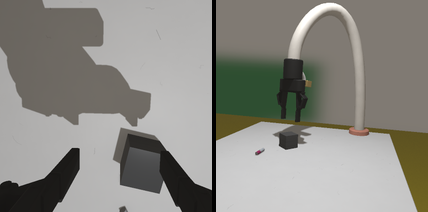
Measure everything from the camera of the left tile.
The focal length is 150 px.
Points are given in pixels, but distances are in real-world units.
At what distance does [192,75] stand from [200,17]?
74mm

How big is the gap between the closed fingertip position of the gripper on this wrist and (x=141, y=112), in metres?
0.095

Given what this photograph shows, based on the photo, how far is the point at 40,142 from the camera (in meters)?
0.225

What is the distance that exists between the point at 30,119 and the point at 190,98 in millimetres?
227

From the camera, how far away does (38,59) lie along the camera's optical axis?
0.210m

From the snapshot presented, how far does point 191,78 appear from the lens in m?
0.192

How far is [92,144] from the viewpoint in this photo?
0.218 m

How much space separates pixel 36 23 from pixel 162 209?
1.051ft

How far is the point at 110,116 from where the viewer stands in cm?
21.0

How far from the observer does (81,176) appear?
0.743ft

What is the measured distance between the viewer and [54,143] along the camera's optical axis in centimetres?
22.4

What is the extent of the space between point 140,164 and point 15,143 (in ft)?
0.598

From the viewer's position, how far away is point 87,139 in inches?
8.58

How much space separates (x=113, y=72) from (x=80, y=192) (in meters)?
0.185

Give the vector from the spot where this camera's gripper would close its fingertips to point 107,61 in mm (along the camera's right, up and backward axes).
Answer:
(-10, 106, -74)

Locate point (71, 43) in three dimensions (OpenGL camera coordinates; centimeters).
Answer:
(-4.5, 8.4, -20.2)

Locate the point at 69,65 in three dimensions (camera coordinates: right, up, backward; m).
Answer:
(-0.049, 0.055, -0.206)

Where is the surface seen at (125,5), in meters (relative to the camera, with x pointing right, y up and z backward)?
(0.025, 0.128, -0.189)

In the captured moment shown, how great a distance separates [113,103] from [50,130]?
9.8cm

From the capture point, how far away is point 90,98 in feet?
0.688
